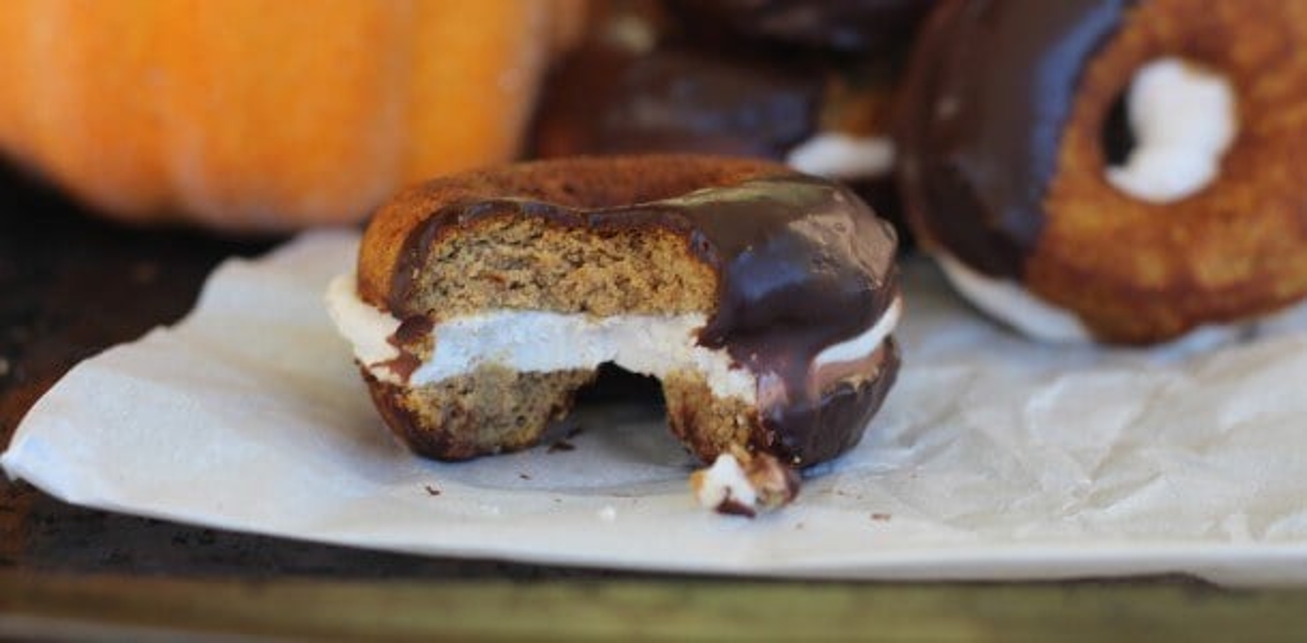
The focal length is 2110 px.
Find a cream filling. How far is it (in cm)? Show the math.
Pixel: (566, 344)
Edges: (339, 331), (866, 356)
Size in pixels = √((866 − 339)² + (356 − 331)²) = 528 px
Physical size ≈ 7.2 cm
Depth = focal length × physical size / size in pixels = 2110 × 7.2 / 528 = 28.8 cm
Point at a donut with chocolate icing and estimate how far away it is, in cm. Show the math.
Pixel: (624, 298)
Edges: (328, 298), (898, 307)
Size in pixels = √((898 − 328)² + (307 − 298)²) = 570 px
Physical size ≈ 7.7 cm
Depth = focal length × physical size / size in pixels = 2110 × 7.7 / 570 = 28.5 cm
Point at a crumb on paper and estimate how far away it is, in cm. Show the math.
Pixel: (744, 485)
Edges: (690, 485), (798, 483)
Size in pixels = √((798 − 690)² + (485 − 483)²) = 108 px
Physical size ≈ 1.4 cm
Depth = focal length × physical size / size in pixels = 2110 × 1.4 / 108 = 27.4 cm
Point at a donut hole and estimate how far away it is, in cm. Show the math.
Pixel: (1170, 131)
Edges: (1134, 198), (1207, 67)
Size in pixels = √((1207 − 1134)² + (198 − 67)²) = 150 px
Physical size ≈ 2.4 cm
Depth = focal length × physical size / size in pixels = 2110 × 2.4 / 150 = 33.8 cm
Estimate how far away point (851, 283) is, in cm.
28.1
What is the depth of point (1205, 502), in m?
0.286
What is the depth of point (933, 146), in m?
0.342
